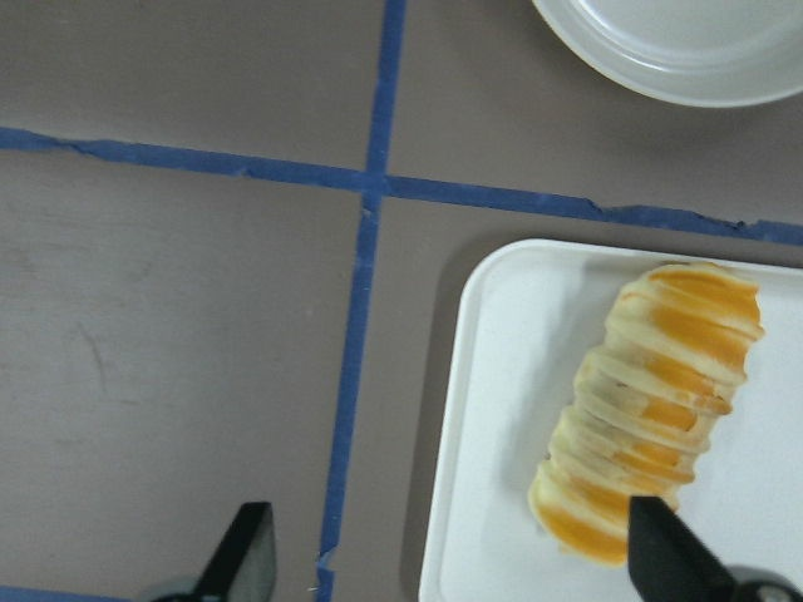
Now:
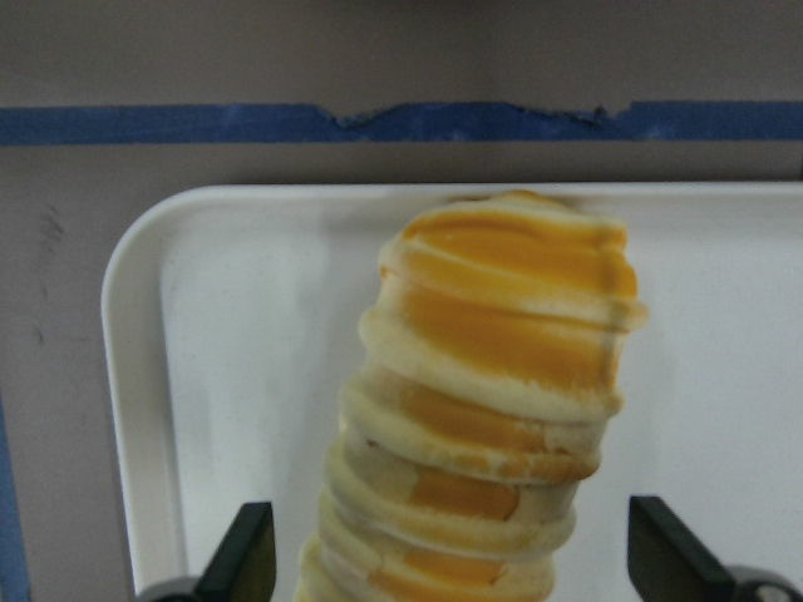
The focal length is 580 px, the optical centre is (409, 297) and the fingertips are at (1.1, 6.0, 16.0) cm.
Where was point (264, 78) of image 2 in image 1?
[564, 181]
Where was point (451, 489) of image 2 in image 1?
[665, 410]
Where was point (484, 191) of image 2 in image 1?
[685, 259]
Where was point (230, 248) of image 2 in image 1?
[529, 273]
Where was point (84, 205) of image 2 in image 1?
[450, 237]
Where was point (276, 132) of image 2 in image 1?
[565, 211]
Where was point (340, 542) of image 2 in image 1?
[592, 438]
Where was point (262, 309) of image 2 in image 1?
[538, 309]
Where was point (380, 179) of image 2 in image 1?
[623, 245]
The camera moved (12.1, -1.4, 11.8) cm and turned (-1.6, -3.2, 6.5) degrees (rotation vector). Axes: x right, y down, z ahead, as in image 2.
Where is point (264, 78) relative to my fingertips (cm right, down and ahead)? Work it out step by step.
In image 1: (564, 181)
Lens distortion: small
Without the rotation = (564, 181) rotated by (1.6, 3.2, -6.5) degrees = (585, 143)
Shift in x = 585 - 264 = 321 px
Pixels from centre = 585 - 409 = 176 px
Depth = (focal length × move right - pixels from centre × move ahead) / shift = (580 × 12.1 - 176 × 11.8) / 321 = (7018 - 2076.8) / 321 = 4941.2 / 321 = 15.4 cm
Right of the camera = (x - centre x) × depth / focal length = (264 - 409) × 15.4 / 580 = -3.9 cm
Down from the camera = (y - centre y) × depth / focal length = (78 - 297) × 15.4 / 580 = -5.8 cm
From the fingertips = (right, down, depth) - fingertips = (-3.9, -5.8, 15.4) - (1.1, 6.0, 16.0) = (-5.0, -11.8, -0.6) cm
Between the fingers? no
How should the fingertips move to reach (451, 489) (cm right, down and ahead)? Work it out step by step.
In image 1: (665, 410)
Lens distortion: small
Without the rotation = (665, 410) rotated by (1.6, 3.2, -6.5) degrees = (714, 364)
Shift in x = 714 - 451 = 263 px
Pixels from centre = 714 - 409 = 305 px
Depth = (focal length × move right - pixels from centre × move ahead) / shift = (580 × 12.1 - 305 × 11.8) / 263 = (7018 - 3599) / 263 = 3419 / 263 = 13.0 cm
Right of the camera = (x - centre x) × depth / focal length = (451 - 409) × 13.0 / 580 = 0.9 cm
Down from the camera = (y - centre y) × depth / focal length = (489 - 297) × 13.0 / 580 = 4.3 cm
From the fingertips = (right, down, depth) - fingertips = (0.9, 4.3, 13.0) - (1.1, 6.0, 16.0) = (-0.2, -1.7, -3.0) cm
Between the fingers? no
